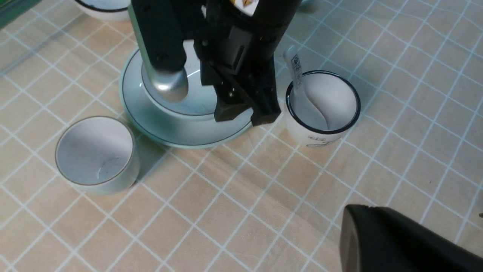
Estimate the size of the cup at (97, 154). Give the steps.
Actual span ≈ 7.5 cm
Edge pixels: (97, 116), (97, 193)
Span in the image = 193 - 116 = 77 px
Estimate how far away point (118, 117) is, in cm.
41.8
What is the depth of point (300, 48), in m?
0.479
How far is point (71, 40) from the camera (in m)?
0.463
